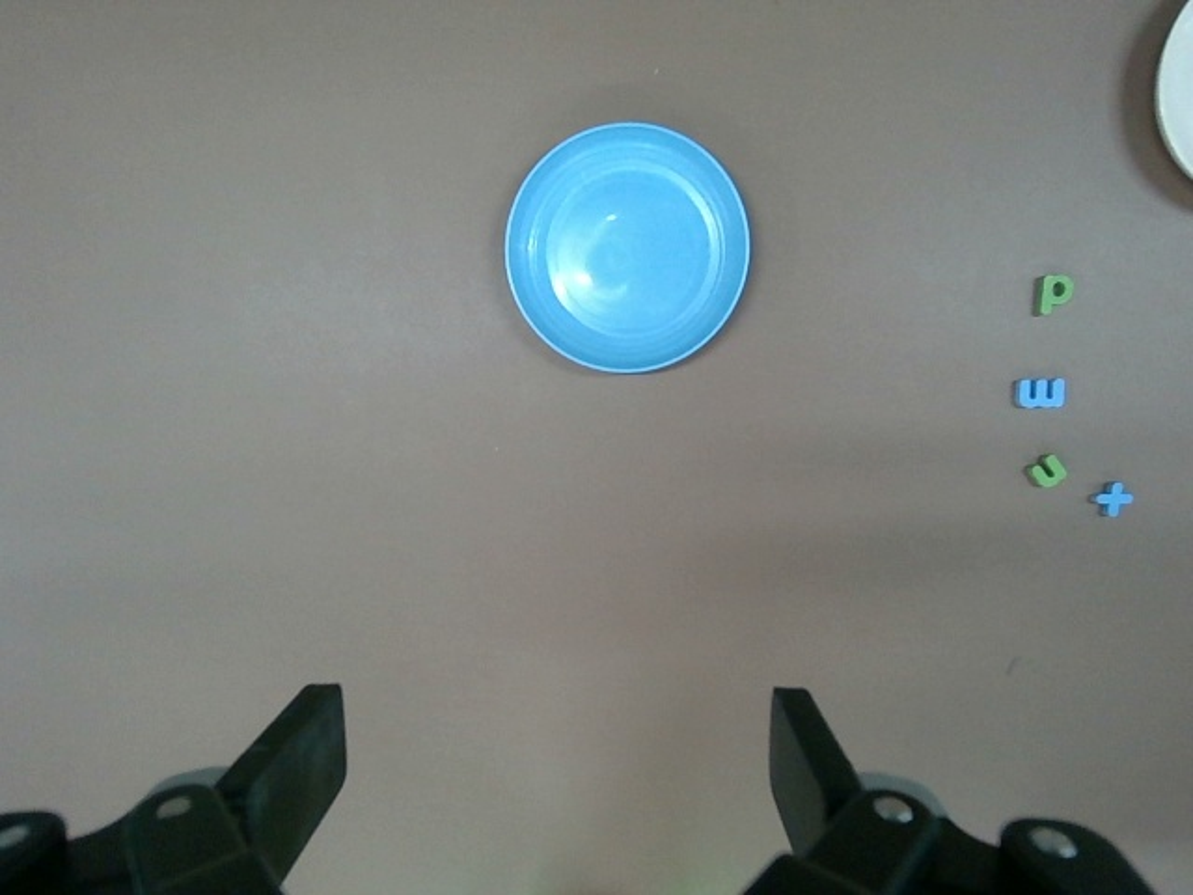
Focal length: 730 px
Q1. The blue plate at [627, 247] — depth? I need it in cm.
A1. Approx. 60.4 cm

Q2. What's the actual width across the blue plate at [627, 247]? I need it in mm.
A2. Approx. 202 mm

